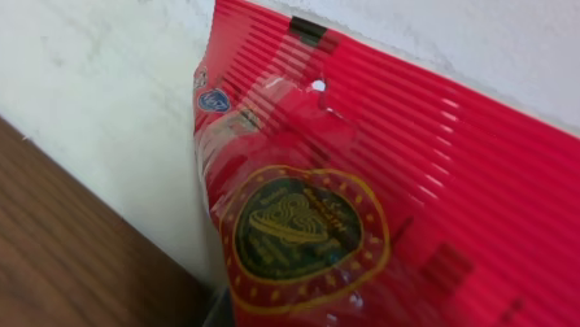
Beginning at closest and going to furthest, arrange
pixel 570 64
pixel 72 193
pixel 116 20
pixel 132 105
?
pixel 570 64, pixel 116 20, pixel 132 105, pixel 72 193

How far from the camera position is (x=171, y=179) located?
223 mm

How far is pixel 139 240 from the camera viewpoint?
24.5 centimetres

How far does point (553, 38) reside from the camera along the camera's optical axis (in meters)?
0.141

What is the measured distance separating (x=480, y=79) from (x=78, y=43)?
0.180 m

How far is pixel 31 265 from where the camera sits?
0.661 feet

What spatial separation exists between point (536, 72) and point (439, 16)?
4.0cm

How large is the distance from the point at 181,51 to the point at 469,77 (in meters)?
0.120

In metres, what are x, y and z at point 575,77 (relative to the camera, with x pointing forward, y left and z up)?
(0.145, -0.099, 0.030)

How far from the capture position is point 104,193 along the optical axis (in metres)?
0.242

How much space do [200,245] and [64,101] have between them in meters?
0.107

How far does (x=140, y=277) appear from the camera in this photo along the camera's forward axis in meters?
0.232

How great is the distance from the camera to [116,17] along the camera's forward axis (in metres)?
0.186

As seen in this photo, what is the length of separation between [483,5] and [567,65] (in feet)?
0.118

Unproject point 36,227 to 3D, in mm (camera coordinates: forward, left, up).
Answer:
(213, 129, -33)

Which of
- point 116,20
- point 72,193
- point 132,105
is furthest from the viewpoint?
point 72,193

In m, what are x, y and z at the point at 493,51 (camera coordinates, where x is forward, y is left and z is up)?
(0.149, -0.073, 0.040)

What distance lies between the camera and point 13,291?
190mm

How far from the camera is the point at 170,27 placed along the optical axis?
0.181m

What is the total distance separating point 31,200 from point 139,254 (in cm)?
6.3

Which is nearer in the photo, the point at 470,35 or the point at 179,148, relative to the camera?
the point at 470,35

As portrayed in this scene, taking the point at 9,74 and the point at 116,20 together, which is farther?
the point at 9,74

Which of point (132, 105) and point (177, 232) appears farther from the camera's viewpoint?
point (177, 232)
